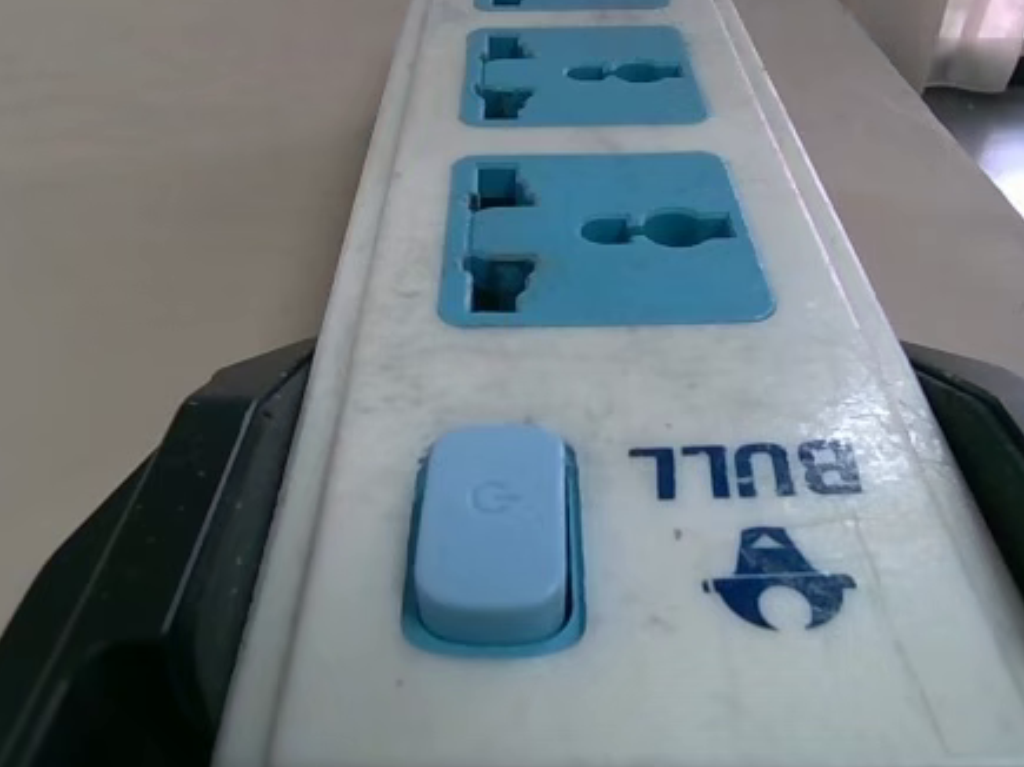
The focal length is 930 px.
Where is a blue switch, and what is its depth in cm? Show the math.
Location: (497, 537)
Edge pixels: (494, 424), (494, 655)
Span in pixels = 655 - 424 = 231 px
Physical span ~ 1.8 cm
Depth = focal length * physical span / span in pixels = 930 * 1.8 / 231 = 7.2 cm
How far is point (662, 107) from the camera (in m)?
0.127
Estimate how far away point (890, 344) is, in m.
0.087
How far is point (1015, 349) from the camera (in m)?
0.142
